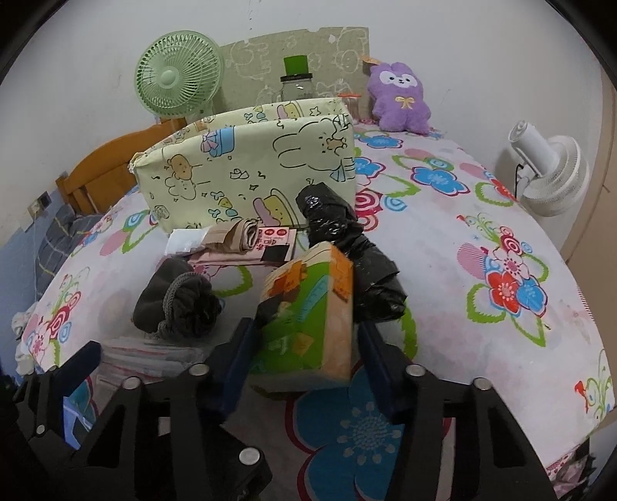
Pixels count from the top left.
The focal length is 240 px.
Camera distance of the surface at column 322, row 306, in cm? It's about 9.8 centimeters away.
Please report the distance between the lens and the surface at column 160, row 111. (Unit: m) 0.373 meters or so.
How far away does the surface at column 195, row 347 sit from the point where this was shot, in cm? Around 13.6 centimeters.
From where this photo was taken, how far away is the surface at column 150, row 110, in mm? That's 373 millimeters.
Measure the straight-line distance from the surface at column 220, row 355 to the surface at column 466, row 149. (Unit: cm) About 80.2 centimeters apart.
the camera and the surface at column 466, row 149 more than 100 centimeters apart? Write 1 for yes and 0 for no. 0
